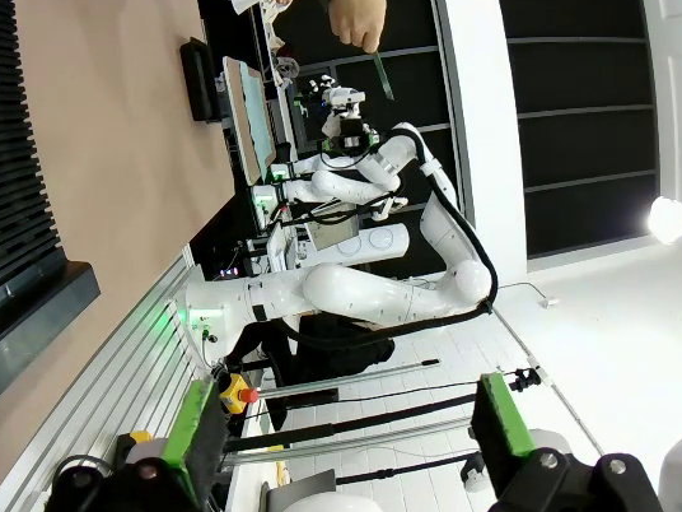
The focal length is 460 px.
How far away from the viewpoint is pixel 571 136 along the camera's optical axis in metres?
5.089

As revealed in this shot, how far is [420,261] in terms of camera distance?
5539 mm

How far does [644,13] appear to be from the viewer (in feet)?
14.692

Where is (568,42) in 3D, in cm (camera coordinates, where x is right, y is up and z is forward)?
(271.7, 257.0, 466.9)

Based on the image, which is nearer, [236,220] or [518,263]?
[236,220]

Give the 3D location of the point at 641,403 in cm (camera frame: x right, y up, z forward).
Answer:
(245.6, -120.6, 307.8)

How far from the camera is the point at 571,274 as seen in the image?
530.5 centimetres

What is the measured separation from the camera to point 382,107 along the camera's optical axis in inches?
198.37

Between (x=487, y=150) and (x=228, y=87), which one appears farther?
(x=487, y=150)

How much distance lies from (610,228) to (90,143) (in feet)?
21.090

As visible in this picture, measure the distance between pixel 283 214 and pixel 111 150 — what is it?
204.5cm

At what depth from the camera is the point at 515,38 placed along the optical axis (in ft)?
15.306

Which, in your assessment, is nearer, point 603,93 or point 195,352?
point 195,352

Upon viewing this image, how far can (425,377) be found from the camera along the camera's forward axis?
13.794 feet

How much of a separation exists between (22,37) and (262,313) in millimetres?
833

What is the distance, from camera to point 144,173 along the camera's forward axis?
605 millimetres

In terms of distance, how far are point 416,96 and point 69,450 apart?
5.092 m

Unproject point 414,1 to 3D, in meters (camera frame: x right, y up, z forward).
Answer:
(0.805, 2.842, 4.585)

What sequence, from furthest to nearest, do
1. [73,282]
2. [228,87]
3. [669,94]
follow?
[669,94] > [228,87] > [73,282]

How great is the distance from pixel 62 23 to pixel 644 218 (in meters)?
6.861

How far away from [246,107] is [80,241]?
81.00 inches

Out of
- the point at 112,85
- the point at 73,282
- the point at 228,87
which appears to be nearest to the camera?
the point at 73,282

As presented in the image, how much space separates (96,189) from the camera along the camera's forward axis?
18.07 inches
